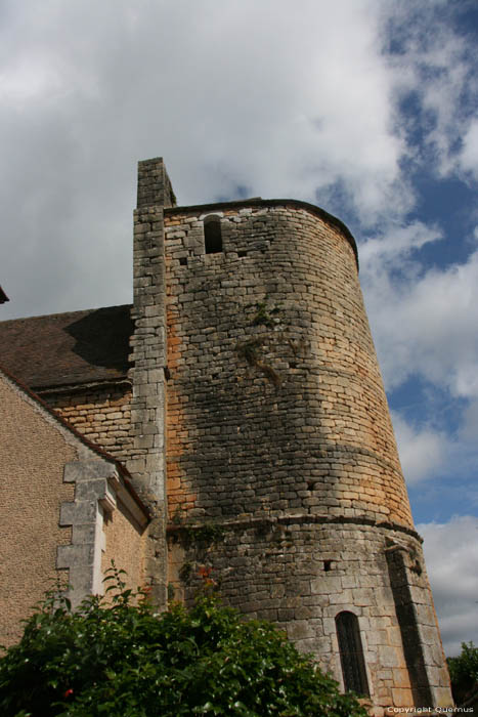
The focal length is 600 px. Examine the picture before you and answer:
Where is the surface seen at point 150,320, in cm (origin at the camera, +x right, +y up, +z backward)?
(-147, 64, -1007)

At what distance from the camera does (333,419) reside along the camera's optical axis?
9156 millimetres

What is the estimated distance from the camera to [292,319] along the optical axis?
9977 mm

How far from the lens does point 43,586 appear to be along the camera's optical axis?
586 cm

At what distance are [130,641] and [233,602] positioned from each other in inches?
130

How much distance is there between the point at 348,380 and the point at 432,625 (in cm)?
372

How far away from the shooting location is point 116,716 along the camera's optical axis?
13.5 ft

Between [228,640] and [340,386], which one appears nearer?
[228,640]

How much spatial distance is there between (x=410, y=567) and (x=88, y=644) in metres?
5.07

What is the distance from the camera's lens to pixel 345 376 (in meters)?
9.75

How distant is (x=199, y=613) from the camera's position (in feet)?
17.5

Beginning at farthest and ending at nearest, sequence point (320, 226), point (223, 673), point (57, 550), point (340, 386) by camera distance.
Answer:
point (320, 226)
point (340, 386)
point (57, 550)
point (223, 673)

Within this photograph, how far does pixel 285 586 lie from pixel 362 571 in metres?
1.07

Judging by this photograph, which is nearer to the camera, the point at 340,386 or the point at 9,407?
the point at 9,407

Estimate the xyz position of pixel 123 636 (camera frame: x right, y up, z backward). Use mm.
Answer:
(-918, -2207, -4797)

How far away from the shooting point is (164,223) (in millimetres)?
11391

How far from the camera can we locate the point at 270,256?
35.0 feet

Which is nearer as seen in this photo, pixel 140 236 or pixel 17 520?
pixel 17 520

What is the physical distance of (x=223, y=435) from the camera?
9.09m

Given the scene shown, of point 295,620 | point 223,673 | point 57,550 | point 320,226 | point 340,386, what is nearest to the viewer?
point 223,673

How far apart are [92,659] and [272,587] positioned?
3.66m

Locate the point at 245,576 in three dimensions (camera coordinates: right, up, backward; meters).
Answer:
(0.08, -2.90, -8.05)

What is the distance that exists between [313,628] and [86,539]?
3.28 meters
